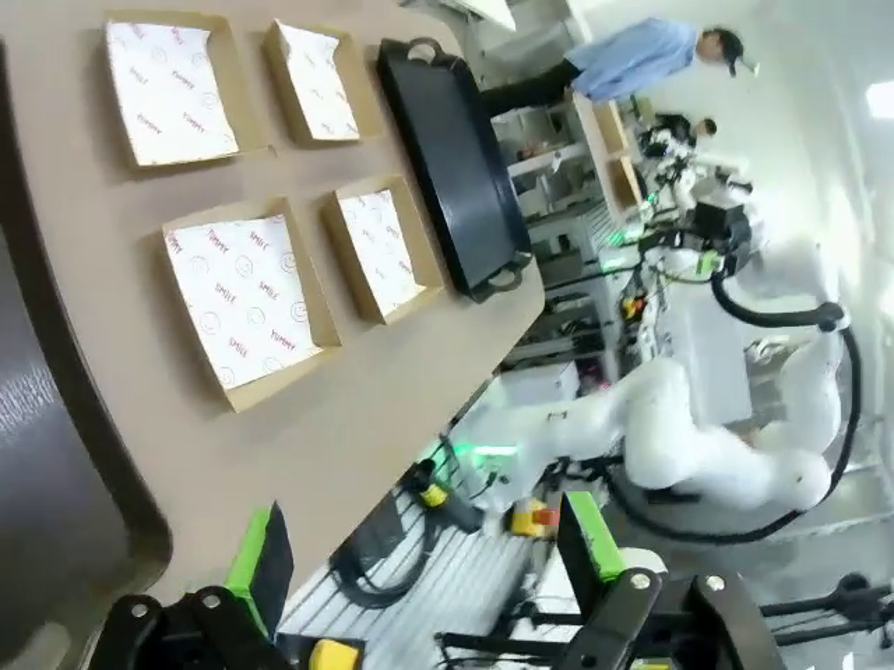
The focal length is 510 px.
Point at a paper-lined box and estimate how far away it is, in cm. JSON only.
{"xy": [377, 229], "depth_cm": 57.1}
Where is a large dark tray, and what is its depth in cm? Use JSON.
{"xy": [433, 97], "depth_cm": 71.1}
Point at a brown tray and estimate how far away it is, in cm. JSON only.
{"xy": [85, 536], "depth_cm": 24.6}
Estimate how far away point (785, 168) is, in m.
3.473
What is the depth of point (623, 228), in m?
2.644
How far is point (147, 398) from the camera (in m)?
0.308
